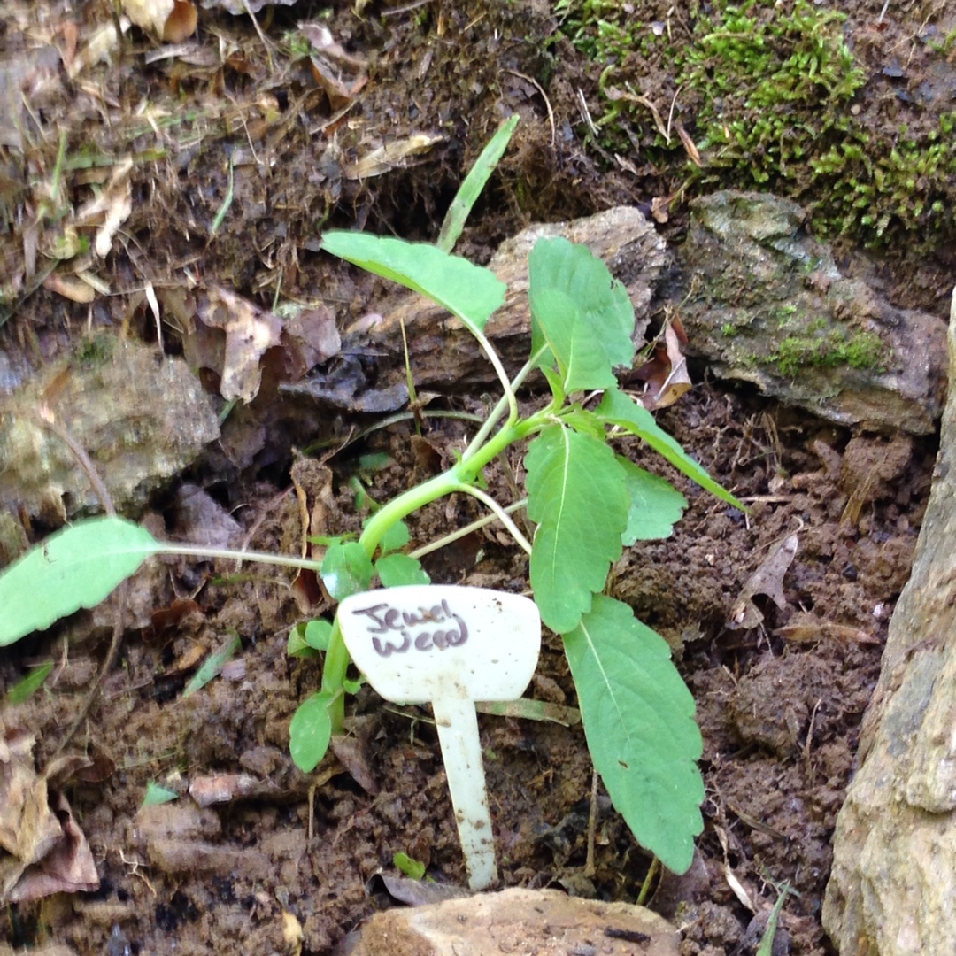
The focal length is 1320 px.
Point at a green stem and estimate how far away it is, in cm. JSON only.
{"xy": [236, 554], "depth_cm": 39.9}
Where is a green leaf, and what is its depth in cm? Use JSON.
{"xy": [638, 728], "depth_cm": 38.0}
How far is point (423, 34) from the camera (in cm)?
54.7
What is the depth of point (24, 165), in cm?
52.2
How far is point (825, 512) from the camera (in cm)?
45.6
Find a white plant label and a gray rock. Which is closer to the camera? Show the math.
White plant label: pixel (447, 679), depth ≈ 37.4 cm
Gray rock: pixel (802, 319), depth ≈ 47.0 cm
Compare the depths: 37.4 < 47.0
Closer: white plant label
